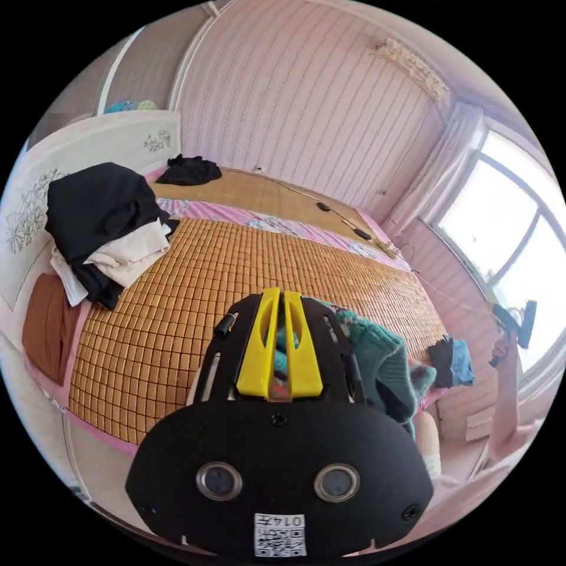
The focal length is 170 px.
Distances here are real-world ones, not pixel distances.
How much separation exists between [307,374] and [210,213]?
34.12 inches

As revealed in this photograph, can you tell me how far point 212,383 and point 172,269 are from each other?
21.07 inches

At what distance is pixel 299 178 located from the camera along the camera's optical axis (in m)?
1.442

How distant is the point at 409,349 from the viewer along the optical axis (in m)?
0.599

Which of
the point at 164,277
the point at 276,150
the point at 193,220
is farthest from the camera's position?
the point at 276,150

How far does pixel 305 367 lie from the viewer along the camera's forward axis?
69 millimetres

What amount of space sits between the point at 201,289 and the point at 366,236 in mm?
1205

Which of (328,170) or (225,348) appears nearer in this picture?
(225,348)

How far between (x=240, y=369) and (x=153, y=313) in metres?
0.448

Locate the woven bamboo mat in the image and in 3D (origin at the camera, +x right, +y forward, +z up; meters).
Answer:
(236, 277), at (-0.165, 0.537, 0.038)

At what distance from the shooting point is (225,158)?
119.6 cm

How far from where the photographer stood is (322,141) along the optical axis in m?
1.149

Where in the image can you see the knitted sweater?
(383, 359)

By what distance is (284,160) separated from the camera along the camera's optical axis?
128.0 cm

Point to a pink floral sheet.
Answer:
(259, 219)

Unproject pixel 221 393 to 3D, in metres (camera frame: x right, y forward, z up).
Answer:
(-0.026, 0.057, -0.042)

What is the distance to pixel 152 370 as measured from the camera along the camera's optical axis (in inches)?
11.10

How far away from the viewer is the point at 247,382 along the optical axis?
6.2 cm

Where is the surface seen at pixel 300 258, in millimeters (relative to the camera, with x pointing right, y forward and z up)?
(66, 723, 133)

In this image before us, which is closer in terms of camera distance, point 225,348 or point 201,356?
point 225,348
